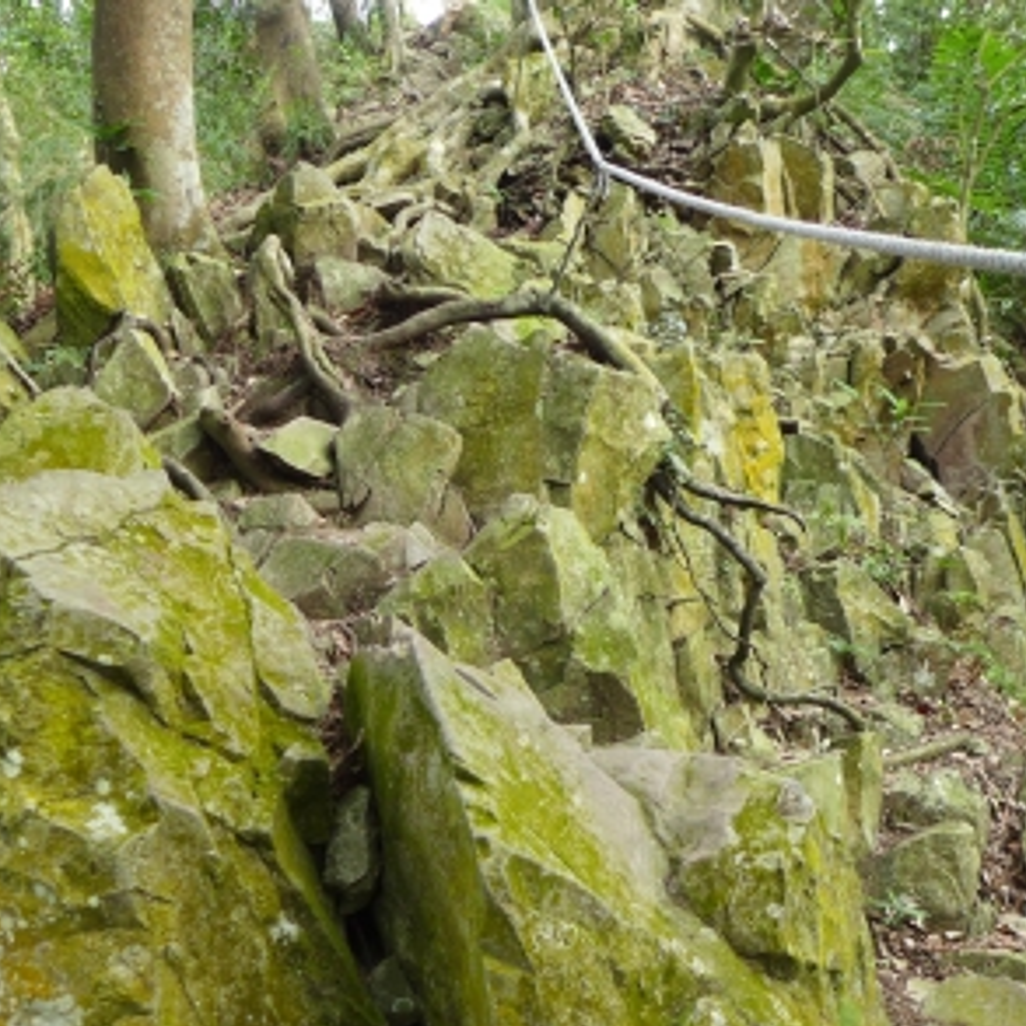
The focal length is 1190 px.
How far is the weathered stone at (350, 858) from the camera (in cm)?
282.2
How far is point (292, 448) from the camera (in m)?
4.664
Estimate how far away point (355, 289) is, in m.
5.883
